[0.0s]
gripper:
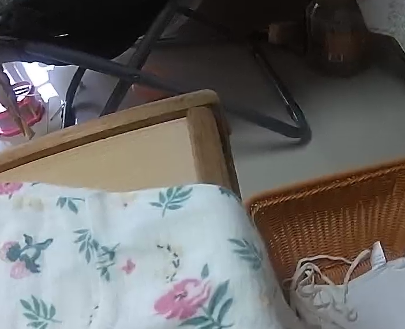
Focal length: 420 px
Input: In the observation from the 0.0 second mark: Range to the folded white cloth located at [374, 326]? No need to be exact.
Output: 57 centimetres.
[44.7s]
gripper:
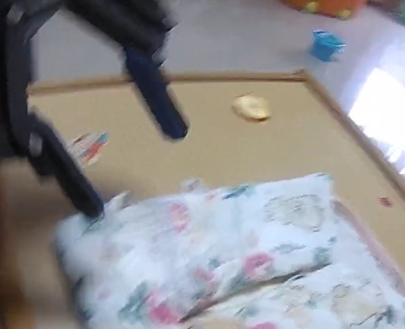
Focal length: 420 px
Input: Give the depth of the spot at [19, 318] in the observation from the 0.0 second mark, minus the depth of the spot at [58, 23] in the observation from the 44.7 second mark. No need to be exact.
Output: -133 centimetres.
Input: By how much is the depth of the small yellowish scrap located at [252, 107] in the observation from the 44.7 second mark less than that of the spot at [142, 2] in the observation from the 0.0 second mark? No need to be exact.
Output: 23 centimetres.
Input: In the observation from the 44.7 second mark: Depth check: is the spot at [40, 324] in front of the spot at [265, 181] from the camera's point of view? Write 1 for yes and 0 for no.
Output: 1
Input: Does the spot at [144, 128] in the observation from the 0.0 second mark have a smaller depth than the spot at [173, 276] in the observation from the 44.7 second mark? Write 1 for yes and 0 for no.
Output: 0
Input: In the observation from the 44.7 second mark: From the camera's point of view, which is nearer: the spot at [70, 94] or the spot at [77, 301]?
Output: The spot at [77, 301].
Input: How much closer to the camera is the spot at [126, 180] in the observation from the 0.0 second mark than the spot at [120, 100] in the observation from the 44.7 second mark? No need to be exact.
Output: 15 centimetres.
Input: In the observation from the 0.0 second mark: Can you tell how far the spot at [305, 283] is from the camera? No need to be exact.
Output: 65 centimetres.
